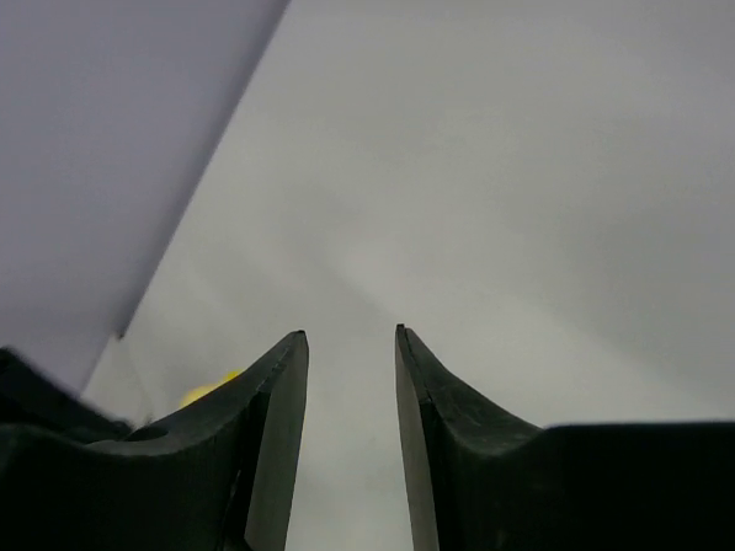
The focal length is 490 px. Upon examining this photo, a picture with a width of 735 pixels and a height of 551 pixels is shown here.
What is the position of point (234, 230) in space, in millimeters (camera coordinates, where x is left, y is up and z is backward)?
(148, 50, -541)

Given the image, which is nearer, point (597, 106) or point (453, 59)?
point (597, 106)

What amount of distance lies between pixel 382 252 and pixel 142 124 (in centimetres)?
37.7

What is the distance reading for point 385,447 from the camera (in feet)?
1.080

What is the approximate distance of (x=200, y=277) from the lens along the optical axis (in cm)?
56.4

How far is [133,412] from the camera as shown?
0.583 metres

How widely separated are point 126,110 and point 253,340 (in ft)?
1.049

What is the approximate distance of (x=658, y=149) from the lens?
0.262 metres

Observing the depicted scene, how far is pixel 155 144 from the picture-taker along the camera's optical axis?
594 mm

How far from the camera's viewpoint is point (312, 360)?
40.1 cm

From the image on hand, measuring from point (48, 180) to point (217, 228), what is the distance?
0.195m

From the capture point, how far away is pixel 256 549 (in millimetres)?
77

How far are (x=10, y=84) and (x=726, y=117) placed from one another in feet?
1.997

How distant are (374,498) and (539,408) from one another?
0.428ft

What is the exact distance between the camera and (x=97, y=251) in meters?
0.612

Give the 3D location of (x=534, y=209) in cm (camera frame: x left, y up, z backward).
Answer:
(-10.4, 4.1, -30.2)

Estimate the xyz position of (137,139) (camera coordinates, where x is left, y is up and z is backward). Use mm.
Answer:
(276, 163, -580)

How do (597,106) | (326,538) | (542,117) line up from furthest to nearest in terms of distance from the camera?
(326,538), (542,117), (597,106)

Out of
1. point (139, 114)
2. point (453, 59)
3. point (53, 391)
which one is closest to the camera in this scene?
point (53, 391)

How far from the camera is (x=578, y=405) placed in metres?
0.255

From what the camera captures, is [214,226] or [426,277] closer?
[426,277]

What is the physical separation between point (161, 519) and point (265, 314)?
416 millimetres
